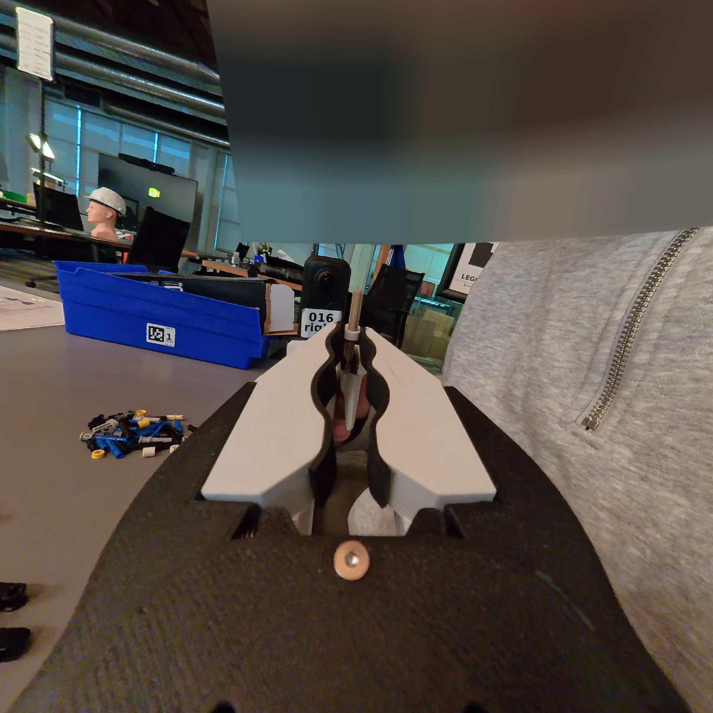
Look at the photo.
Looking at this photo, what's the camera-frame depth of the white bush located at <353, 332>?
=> 5.5 inches
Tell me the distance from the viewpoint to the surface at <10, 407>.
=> 10.3 inches
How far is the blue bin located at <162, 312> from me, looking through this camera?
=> 17.2 inches
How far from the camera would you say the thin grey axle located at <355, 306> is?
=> 5.6 inches
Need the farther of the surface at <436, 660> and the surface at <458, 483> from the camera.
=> the surface at <458, 483>
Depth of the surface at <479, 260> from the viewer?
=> 27.7 inches
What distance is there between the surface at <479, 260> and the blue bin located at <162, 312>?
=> 25.8 inches
